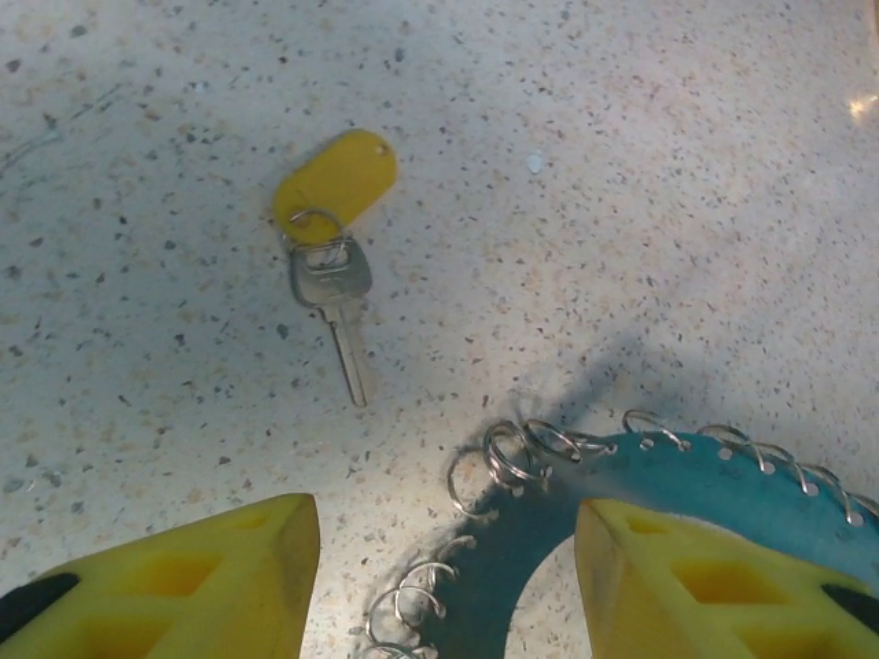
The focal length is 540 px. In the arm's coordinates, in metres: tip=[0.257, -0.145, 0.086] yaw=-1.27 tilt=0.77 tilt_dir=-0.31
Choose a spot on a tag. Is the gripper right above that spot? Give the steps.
Tag: at (352, 172)
Spot straight below the gripper: (324, 472)
Gap right in the picture ≈ 0.004 m
Gap up in the picture ≈ 0.094 m
Picture right, in the arm's axes = (cos(yaw), sin(yaw)) = (cos(-1.27), sin(-1.27)) = (0.296, -0.955)
Picture up, in the arm's axes = (-sin(yaw), cos(yaw)) = (0.955, 0.296)
Move = gap right * picture right + gap up * picture up = 0.004 * (0.296, -0.955) + 0.094 * (0.955, 0.296) = (0.091, 0.024) m
New position = tip + move = (0.257, -0.145) + (0.091, 0.024) = (0.348, -0.121) m
Length of the move = sqrt(0.091^2 + 0.024^2) = 0.094 m
Lined up (within 0.02 m)? 0.094 >= 0.02, so no
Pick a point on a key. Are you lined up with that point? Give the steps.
Key: at (334, 287)
Spot straight below the gripper: (324, 472)
Gap right in the picture ≈ 0.001 m
Gap up in the picture ≈ 0.056 m
Picture right, in the arm's axes = (cos(yaw), sin(yaw)) = (cos(-1.27), sin(-1.27)) = (0.296, -0.955)
Picture up, in the arm's axes = (-sin(yaw), cos(yaw)) = (0.955, 0.296)
Move = gap right * picture right + gap up * picture up = 0.001 * (0.296, -0.955) + 0.056 * (0.955, 0.296) = (0.054, 0.016) m
New position = tip + move = (0.257, -0.145) + (0.054, 0.016) = (0.311, -0.129) m
Length of the move = sqrt(0.054^2 + 0.016^2) = 0.056 m
Lined up (within 0.02 m)? 0.056 >= 0.02, so no
